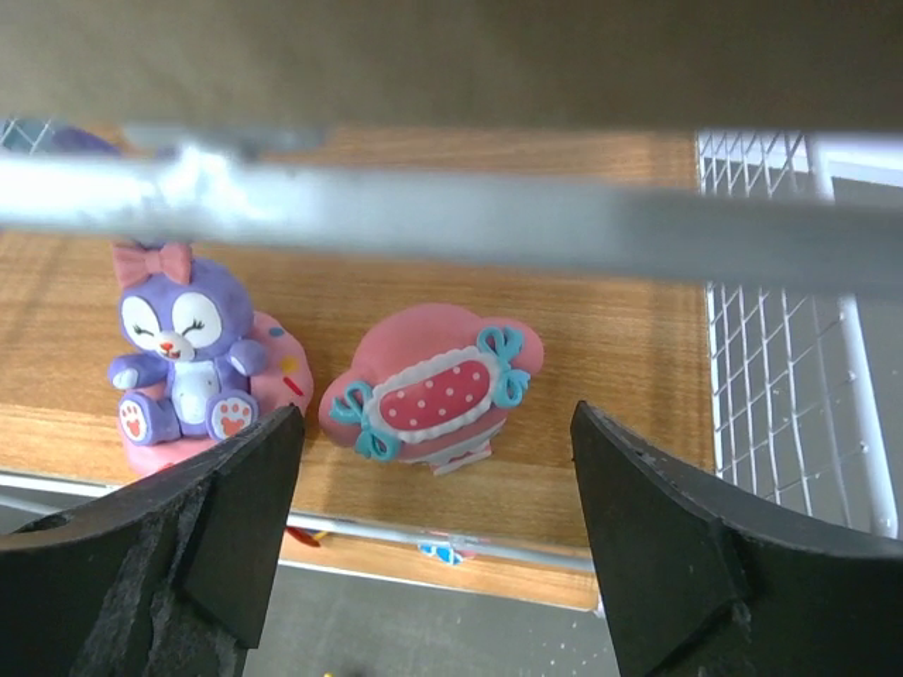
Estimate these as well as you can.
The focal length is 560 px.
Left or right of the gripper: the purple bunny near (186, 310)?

left

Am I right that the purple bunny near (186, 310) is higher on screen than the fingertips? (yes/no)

yes

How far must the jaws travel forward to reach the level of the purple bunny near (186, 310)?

roughly 2.4 cm

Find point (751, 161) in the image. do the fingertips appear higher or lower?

lower

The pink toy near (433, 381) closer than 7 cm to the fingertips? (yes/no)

yes

